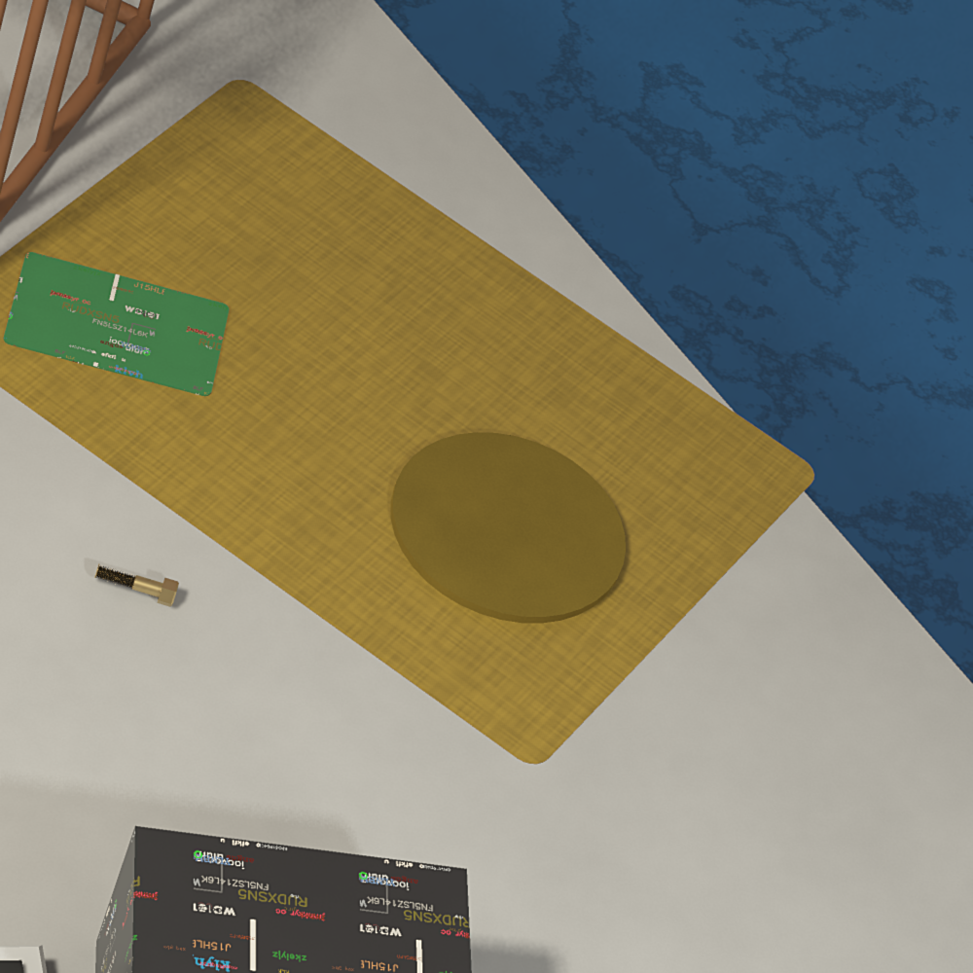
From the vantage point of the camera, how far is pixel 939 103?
3.111m

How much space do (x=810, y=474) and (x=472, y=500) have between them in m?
0.156

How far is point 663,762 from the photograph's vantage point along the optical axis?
1562 mm

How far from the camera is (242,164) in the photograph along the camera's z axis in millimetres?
1722

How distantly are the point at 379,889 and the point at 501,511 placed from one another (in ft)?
0.869

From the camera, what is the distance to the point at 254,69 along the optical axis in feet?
5.787

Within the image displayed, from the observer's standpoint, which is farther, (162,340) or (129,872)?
(162,340)

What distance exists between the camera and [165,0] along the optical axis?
177.9cm

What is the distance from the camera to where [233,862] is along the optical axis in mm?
1385

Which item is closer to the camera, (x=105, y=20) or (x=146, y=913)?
(x=146, y=913)

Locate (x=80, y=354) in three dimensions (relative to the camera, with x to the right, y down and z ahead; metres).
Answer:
(-0.163, -0.053, 1.622)

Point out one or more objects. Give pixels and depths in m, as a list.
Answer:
- coaster (508,527): 1.617 m
- bolt (142,584): 1.543 m

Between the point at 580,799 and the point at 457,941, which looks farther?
the point at 580,799

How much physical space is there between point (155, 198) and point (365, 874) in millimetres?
403

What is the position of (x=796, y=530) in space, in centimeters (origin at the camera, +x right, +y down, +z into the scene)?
(12.8, 1.8, 166.5)

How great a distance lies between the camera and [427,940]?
138.6 centimetres

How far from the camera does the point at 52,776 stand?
4.854 ft

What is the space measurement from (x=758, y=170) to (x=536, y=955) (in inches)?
62.31
